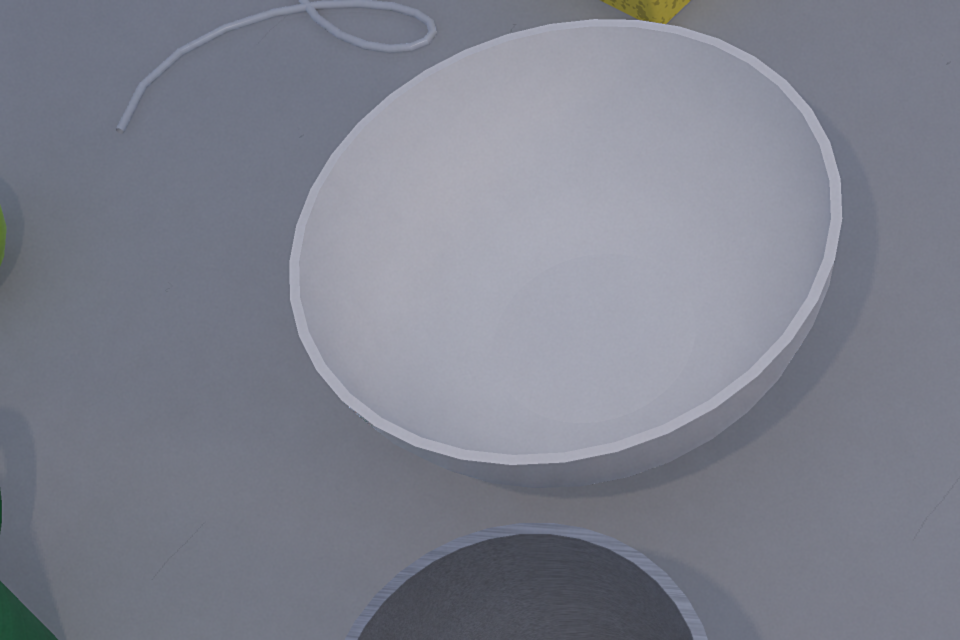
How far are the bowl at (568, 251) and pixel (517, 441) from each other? about 2.9 inches
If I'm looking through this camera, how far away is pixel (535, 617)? about 17.6 inches
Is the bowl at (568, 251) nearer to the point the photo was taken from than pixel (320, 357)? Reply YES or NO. NO
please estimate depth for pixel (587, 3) about 24.5 inches
